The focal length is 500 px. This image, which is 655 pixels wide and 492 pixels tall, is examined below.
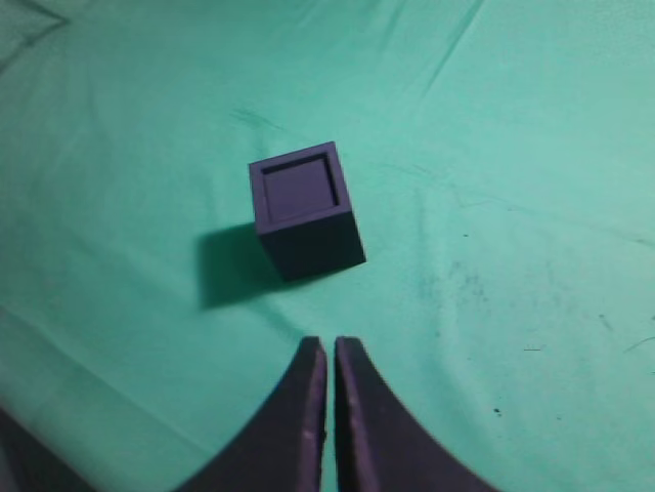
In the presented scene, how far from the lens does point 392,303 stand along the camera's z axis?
1.439 ft

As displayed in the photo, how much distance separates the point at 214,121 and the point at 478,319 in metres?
0.397

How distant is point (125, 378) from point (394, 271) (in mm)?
259

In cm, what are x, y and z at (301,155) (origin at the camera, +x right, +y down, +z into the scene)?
(-2.5, -6.4, 44.1)

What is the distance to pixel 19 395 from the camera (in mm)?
461

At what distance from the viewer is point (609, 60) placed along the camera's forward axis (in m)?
0.548

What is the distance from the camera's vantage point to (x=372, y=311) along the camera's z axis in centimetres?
43.8

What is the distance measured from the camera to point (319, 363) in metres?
0.100

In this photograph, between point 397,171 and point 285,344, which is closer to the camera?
point 285,344

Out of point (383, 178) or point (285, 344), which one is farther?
point (383, 178)

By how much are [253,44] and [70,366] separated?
1.535ft

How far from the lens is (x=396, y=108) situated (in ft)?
1.884

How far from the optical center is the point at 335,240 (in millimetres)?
429

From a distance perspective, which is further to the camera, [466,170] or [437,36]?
[437,36]

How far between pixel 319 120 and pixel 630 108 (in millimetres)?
323

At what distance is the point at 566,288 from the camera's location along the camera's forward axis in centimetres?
41.7

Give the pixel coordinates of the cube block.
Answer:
(296,191)

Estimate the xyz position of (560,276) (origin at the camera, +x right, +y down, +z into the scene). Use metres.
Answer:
(0.193, 0.041, 0.423)
